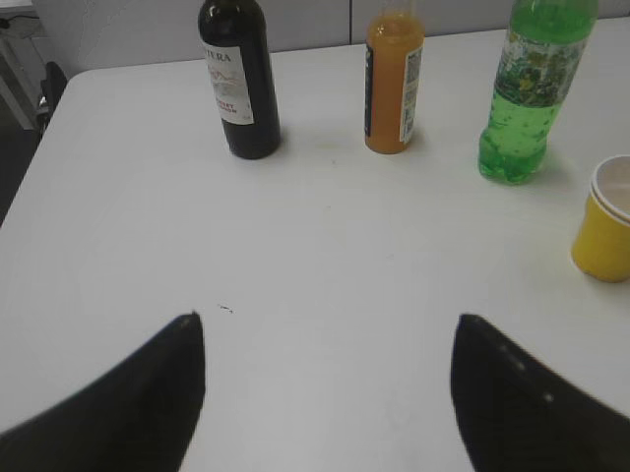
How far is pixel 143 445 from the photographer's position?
0.275ft

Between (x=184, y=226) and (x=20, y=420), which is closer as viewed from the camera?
(x=20, y=420)

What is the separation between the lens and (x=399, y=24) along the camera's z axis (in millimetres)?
419

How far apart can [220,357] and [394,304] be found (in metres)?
0.145

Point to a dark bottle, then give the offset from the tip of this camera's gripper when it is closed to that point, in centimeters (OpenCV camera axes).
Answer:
[238, 80], offset (-7.6, -16.5, 33.0)

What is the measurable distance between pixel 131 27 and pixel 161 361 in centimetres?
63.0

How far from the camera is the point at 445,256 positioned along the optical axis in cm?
42.7

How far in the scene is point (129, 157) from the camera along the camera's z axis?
1.748ft

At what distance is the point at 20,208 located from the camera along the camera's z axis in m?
0.483

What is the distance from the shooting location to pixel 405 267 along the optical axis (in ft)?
1.384

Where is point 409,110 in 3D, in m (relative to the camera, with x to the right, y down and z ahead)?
(0.092, -0.112, 0.484)

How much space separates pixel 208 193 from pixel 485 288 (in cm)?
28.0

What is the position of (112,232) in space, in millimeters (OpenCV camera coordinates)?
(-195, 10, 460)

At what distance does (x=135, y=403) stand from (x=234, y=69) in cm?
40.2

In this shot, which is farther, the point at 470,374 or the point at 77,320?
the point at 77,320

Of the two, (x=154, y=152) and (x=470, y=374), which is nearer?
(x=470, y=374)

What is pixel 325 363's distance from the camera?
0.367 meters

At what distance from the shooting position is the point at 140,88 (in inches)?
24.50
